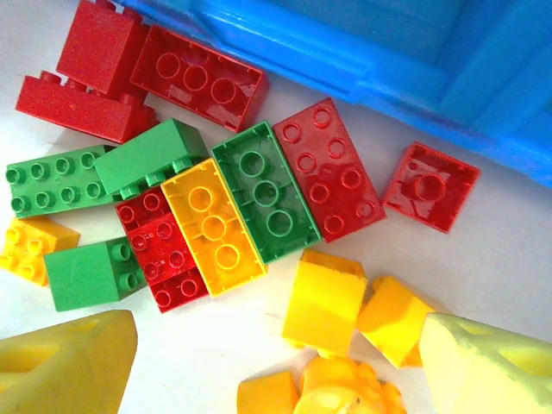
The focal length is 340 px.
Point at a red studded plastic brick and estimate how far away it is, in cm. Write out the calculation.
Pixel: (340, 194)
Edges: (300, 112), (356, 229)
Apparent size = √((356 − 300)² + (229 − 112)²) = 130 px
True size ≈ 6.2 cm
Distance from the camera = focal length × true size ÷ apparent size = 340 × 6.2 ÷ 130 = 16.2 cm
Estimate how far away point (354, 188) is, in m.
0.16
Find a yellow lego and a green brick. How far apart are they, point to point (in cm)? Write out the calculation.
Yellow lego: pixel (208, 217), depth ≈ 17.0 cm
Green brick: pixel (269, 200), depth ≈ 16.7 cm
Gap in the image plane ≈ 3.2 cm
Depth gap = 17.0 − 16.7 = 0.3 cm
Total distance = √(gap in the image plane² + depth gap²) = √(3.2² + 0.3²) = 3.2 cm
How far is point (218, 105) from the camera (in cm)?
17.1
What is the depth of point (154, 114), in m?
0.19
